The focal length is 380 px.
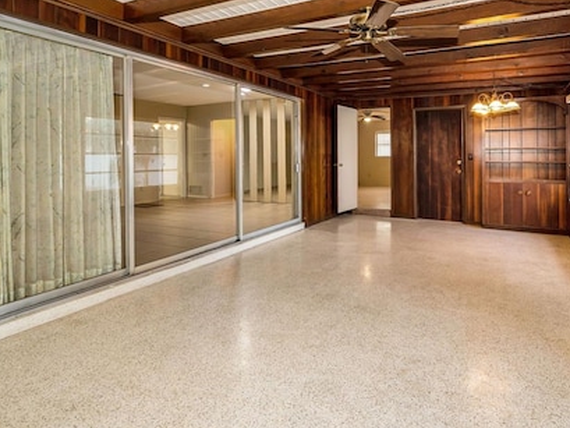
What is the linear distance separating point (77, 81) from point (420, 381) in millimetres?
3504

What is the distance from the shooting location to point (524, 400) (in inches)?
78.9

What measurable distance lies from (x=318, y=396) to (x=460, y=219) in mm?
6409

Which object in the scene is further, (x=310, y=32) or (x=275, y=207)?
(x=275, y=207)

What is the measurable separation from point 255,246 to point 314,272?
1555 millimetres

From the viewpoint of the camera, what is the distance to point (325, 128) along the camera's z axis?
302 inches

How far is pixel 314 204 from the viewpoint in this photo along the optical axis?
7.35 meters

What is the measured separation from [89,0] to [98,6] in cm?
8

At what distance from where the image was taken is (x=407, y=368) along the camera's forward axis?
2352 mm

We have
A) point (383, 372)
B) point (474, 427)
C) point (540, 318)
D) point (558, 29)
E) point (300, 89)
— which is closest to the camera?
point (474, 427)

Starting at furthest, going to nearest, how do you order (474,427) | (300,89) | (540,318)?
(300,89)
(540,318)
(474,427)

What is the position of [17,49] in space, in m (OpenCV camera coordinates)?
(-2.03, -1.26, 2.97)

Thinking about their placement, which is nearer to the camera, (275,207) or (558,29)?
(558,29)

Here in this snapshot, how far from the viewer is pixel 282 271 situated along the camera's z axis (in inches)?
175

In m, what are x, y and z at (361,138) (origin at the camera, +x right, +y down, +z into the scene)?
(3.03, -2.96, 14.57)

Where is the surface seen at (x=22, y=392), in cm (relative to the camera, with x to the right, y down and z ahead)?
(-143, 97, 232)

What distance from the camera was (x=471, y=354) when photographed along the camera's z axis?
2469mm

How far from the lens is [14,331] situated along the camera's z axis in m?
3.07

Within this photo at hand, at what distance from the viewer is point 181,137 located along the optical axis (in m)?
6.17

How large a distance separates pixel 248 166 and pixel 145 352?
12.7 feet

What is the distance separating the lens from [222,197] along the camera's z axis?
20.5 feet

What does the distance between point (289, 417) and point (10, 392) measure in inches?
61.8

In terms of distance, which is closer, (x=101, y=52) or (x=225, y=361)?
(x=225, y=361)
